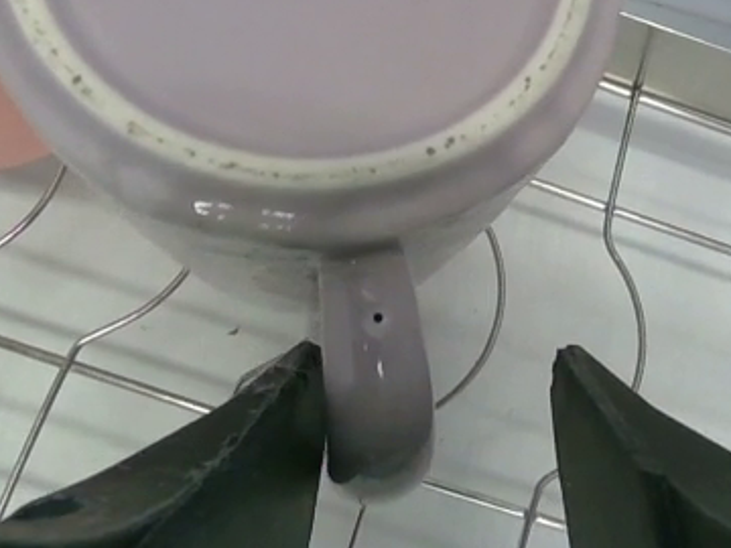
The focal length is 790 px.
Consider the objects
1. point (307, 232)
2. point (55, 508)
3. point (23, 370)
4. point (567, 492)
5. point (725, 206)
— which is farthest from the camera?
point (725, 206)

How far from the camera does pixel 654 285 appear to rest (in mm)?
248

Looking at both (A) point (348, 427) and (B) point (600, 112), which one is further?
(B) point (600, 112)

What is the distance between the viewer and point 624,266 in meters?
0.247

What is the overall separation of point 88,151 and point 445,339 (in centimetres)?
14.8

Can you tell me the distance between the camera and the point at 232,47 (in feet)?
0.377

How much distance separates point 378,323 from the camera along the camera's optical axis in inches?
4.55

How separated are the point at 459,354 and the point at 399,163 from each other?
136 millimetres

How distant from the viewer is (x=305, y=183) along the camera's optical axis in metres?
0.110

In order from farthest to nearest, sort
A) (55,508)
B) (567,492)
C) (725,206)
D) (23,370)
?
(725,206), (23,370), (567,492), (55,508)

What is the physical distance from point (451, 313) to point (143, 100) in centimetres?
14.7

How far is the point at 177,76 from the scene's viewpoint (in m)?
0.113

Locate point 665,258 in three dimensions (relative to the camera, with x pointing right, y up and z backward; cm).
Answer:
(9.8, 0.5, -25.0)

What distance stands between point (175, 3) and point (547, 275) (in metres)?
0.161

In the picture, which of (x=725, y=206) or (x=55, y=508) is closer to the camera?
(x=55, y=508)

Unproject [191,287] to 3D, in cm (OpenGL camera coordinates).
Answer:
(-5.1, -0.4, -24.2)

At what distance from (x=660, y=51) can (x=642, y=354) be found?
96 millimetres

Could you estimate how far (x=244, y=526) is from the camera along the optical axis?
91mm

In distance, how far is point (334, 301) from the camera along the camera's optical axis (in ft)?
0.387

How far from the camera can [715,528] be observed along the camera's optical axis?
0.063 m

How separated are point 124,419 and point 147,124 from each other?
0.140 meters

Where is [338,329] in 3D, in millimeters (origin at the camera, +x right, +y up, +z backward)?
(-4, -8, -118)

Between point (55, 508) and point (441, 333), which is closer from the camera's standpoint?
point (55, 508)
